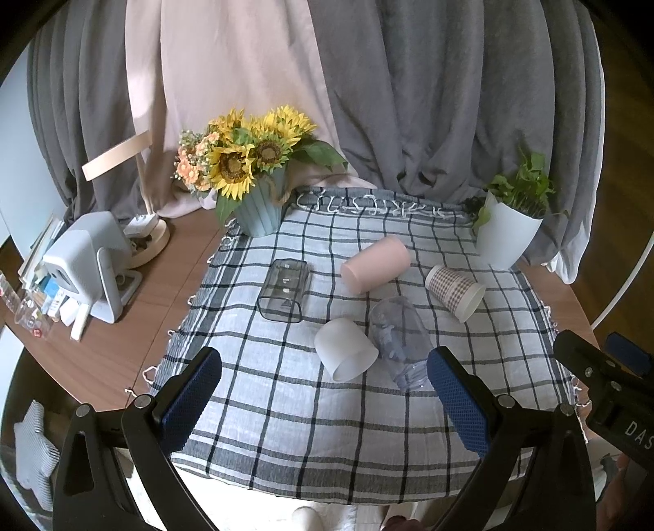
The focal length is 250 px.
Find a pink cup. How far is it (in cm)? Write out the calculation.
Location: (376, 264)
Opposite edges: (365, 248), (386, 283)
Size in the image = sqrt((386 - 365)^2 + (283 - 248)^2) = 41 px
Real size ≈ 6.9 cm
Depth = focal length * real size / size in the image = 250 * 6.9 / 41 = 42.1 cm
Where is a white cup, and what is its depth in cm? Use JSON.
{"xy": [346, 354], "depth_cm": 28.4}
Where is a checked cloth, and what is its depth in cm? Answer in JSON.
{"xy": [286, 429], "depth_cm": 27.1}
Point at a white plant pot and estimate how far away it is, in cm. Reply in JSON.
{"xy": [505, 233], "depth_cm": 41.1}
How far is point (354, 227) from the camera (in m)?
0.57
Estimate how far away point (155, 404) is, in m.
0.06
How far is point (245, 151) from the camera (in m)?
0.33
